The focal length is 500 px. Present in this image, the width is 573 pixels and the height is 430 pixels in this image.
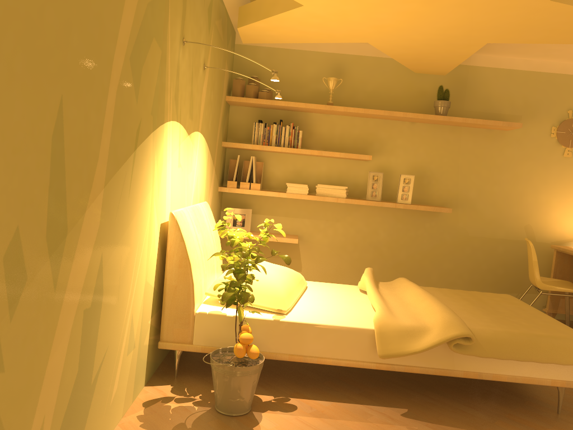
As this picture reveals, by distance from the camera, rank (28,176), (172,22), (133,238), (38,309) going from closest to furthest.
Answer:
1. (28,176)
2. (38,309)
3. (133,238)
4. (172,22)

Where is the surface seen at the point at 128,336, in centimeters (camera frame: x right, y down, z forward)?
(-69, 53, 217)

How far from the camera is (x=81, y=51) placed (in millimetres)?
1461

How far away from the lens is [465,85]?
15.1ft

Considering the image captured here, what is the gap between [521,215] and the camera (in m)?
4.69

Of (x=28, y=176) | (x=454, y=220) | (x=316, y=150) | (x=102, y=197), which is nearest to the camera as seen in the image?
(x=28, y=176)

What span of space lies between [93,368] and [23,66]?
1.10 metres

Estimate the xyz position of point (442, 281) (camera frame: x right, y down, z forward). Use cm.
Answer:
(150, 64, 476)

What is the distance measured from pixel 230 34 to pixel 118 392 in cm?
316

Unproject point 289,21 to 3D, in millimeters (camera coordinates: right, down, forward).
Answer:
(21, -1291, 3314)

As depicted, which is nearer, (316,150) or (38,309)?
(38,309)

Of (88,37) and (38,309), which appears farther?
(88,37)

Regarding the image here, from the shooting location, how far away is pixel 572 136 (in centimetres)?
461

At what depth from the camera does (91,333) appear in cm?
174

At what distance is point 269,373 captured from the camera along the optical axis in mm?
2838

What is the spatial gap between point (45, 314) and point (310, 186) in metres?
3.48

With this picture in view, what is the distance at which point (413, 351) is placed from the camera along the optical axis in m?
2.45

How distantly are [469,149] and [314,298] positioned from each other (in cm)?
246

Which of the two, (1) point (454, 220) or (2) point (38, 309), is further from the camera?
(1) point (454, 220)

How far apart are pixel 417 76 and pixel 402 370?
9.77ft

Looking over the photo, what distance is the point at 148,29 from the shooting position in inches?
81.0

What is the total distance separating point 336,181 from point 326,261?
0.77m

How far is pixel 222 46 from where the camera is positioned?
3.95 m
